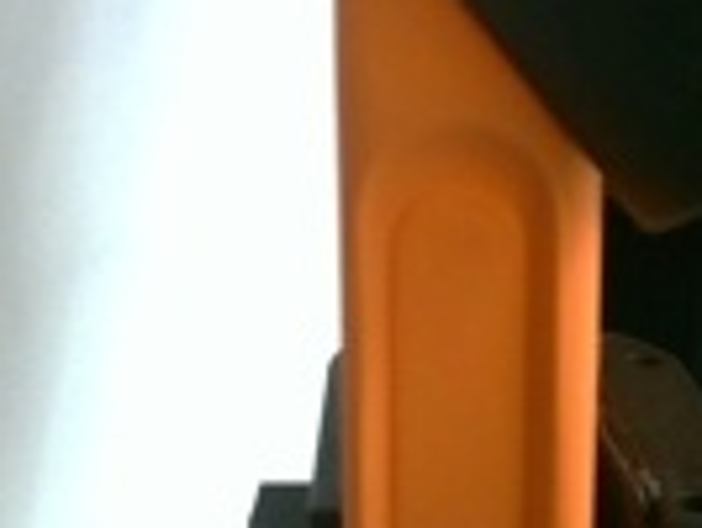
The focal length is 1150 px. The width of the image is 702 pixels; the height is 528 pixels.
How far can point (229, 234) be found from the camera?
25.7 cm

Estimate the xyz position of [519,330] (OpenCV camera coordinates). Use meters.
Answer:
(0.009, 0.003, 0.058)

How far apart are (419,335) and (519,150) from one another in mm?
11

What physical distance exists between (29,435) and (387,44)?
144mm

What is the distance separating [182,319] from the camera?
236 mm

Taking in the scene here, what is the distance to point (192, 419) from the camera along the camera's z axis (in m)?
0.241

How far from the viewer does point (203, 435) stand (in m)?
0.247

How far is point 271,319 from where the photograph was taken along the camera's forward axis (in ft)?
0.921

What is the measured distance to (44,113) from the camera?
7.40 inches

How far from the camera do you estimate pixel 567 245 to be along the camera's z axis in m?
0.057

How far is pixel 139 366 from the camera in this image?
22.0 cm

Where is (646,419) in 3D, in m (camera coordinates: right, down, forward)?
(0.023, 0.012, 0.087)

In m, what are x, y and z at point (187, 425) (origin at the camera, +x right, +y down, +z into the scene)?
(-0.034, 0.034, 0.239)

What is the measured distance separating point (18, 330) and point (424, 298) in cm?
13.7

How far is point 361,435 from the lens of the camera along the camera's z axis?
2.37 inches
